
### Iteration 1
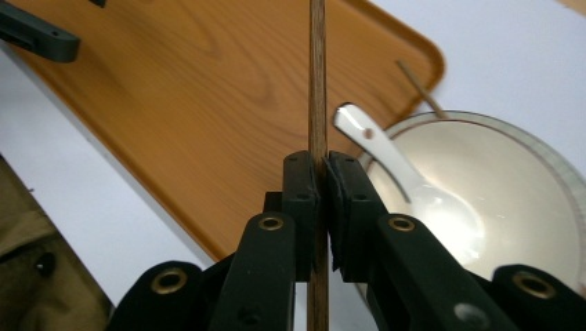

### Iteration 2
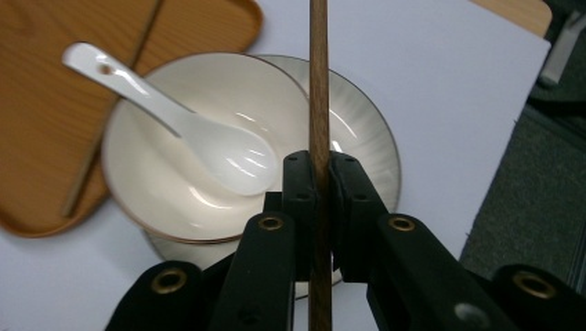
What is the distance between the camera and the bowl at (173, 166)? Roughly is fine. 0.19 m.
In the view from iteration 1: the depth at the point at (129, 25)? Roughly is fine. 0.28 m.
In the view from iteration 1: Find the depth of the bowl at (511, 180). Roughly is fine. 0.18 m.
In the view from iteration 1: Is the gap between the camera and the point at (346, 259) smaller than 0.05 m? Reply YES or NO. NO.
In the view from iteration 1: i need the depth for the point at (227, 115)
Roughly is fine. 0.25 m.
